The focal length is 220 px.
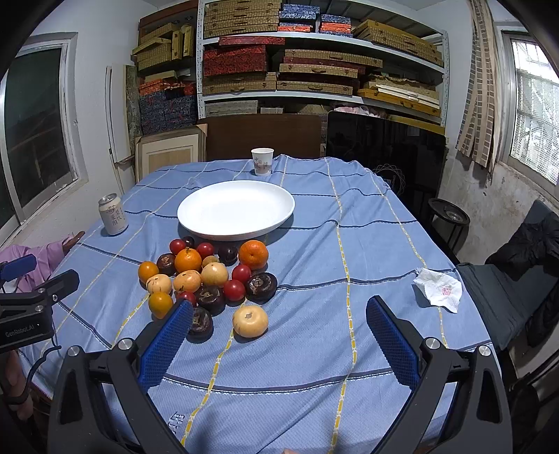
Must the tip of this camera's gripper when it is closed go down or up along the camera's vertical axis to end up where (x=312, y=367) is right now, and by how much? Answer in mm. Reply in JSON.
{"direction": "down", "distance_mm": 108}

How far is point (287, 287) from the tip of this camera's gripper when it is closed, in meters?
0.19

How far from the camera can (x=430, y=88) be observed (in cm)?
111.8

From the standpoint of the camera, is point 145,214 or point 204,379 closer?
point 204,379

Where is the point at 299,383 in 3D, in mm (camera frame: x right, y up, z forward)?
(20, -154, 190)

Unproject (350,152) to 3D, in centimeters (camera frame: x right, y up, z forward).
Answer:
(48.0, 59.0, 135.1)

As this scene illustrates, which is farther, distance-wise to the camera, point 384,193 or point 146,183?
point 146,183

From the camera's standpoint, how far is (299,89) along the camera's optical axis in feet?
4.00

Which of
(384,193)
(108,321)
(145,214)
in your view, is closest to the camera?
(108,321)

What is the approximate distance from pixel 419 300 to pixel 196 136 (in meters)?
1.60

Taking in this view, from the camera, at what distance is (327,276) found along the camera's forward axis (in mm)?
332

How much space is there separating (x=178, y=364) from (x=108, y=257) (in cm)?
30.8

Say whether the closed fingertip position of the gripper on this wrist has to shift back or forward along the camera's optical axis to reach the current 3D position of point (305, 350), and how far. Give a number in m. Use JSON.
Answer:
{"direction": "forward", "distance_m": 0.100}

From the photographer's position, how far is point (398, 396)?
0.534 ft

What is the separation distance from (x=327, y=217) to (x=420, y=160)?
4.602 ft

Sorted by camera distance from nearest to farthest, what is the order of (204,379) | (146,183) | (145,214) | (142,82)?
(204,379) < (145,214) < (146,183) < (142,82)

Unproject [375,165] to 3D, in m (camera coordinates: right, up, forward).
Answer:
(0.679, 0.520, 1.378)

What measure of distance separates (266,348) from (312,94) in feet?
5.05

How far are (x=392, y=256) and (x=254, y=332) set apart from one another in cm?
28.0

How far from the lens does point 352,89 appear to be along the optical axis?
1185 millimetres

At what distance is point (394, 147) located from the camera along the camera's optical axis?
1293mm

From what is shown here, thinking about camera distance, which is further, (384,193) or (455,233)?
(455,233)

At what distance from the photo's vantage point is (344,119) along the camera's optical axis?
122.9 cm

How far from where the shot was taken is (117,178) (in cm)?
129.6

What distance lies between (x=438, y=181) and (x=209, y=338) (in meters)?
1.90

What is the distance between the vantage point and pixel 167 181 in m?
0.67

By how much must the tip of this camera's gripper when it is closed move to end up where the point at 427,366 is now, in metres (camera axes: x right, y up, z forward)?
(0.050, -0.008, -0.077)
